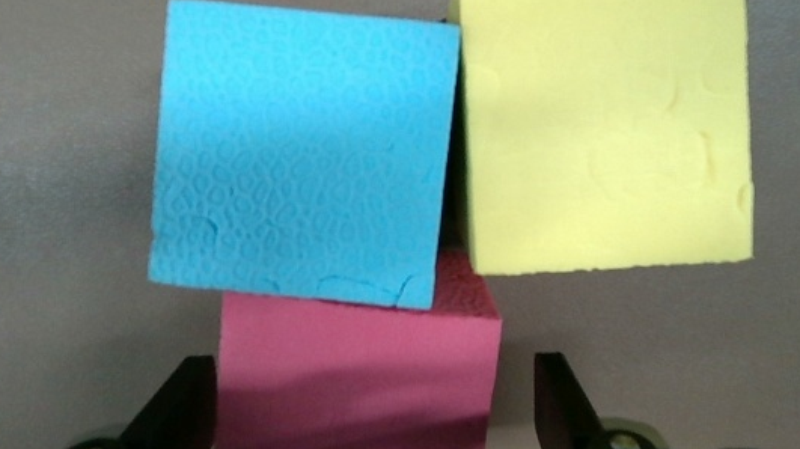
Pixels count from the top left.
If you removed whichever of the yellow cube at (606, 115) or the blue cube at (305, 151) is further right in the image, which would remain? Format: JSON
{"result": "the blue cube"}
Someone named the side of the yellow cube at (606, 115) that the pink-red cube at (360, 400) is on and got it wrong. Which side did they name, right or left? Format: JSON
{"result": "right"}
